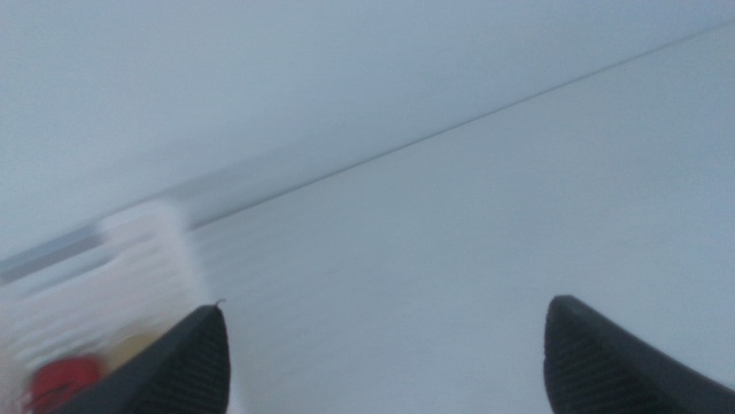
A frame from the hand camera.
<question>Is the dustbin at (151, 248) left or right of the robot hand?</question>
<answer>left</answer>
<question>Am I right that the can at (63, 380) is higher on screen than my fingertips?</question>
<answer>no</answer>
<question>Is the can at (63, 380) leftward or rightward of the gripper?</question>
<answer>left</answer>
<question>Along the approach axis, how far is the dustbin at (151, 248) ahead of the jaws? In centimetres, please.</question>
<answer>approx. 33.4 cm</answer>
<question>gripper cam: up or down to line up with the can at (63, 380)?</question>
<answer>down</answer>
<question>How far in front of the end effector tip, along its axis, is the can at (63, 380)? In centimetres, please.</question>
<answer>approx. 25.0 cm</answer>
